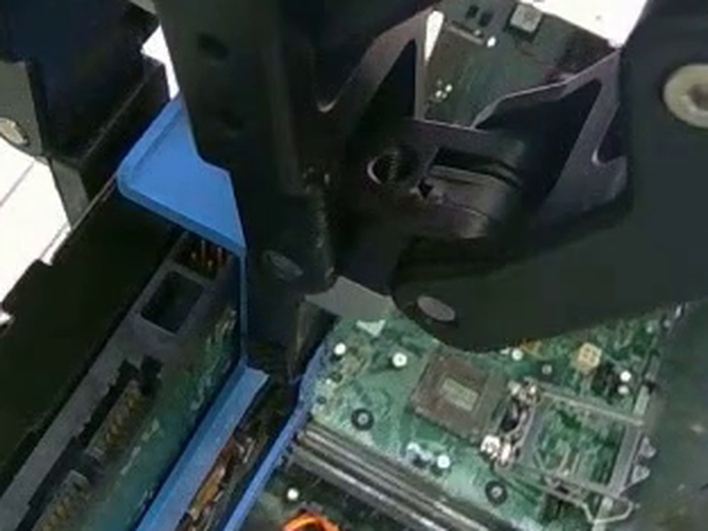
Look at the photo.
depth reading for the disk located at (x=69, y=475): 4.7 inches
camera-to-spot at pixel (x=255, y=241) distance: 4.5 inches
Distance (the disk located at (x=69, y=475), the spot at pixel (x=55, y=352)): 0.7 inches
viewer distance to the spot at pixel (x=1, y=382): 4.7 inches
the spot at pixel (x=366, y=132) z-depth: 4.6 inches
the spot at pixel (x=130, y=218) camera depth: 5.2 inches
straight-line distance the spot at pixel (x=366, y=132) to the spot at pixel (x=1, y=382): 2.4 inches
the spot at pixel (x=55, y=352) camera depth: 4.8 inches
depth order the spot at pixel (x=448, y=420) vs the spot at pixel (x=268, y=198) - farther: the spot at pixel (x=448, y=420)
